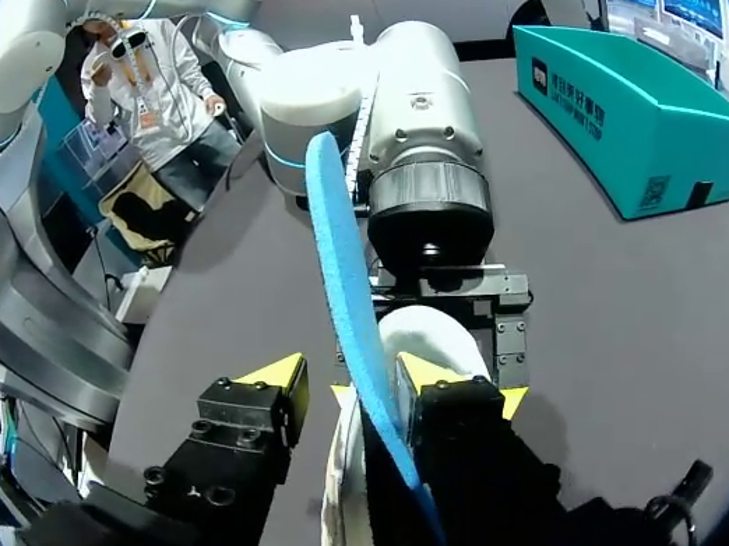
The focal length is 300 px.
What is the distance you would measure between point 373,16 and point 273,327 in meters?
2.416

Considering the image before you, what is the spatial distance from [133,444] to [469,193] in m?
0.412

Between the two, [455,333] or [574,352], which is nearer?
[455,333]

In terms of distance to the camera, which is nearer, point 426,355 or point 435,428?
point 435,428

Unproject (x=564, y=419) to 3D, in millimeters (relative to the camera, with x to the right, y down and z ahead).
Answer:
(147, 111, 161)

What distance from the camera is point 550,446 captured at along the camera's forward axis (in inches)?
6.04

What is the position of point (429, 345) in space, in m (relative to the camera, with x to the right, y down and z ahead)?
(0.028, 0.031, 0.121)

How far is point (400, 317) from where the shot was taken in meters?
0.120

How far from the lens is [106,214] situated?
1304mm

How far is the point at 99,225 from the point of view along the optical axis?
80.6 centimetres

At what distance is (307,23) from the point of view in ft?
5.498

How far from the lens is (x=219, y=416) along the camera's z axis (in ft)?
0.247

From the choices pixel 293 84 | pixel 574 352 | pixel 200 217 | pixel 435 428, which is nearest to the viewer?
pixel 435 428

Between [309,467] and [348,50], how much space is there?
37.5 centimetres

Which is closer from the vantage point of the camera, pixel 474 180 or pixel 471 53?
pixel 474 180

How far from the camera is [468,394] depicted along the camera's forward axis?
0.273 ft

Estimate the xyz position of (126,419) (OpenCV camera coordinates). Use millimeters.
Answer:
(-292, 194, 247)

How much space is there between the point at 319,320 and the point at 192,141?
3.689 ft

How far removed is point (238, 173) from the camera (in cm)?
52.2

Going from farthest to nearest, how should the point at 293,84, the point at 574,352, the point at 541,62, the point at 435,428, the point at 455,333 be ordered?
1. the point at 541,62
2. the point at 293,84
3. the point at 574,352
4. the point at 455,333
5. the point at 435,428

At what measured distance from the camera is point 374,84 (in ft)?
0.731

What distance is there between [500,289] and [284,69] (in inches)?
10.23

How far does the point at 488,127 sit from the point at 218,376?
0.492 metres
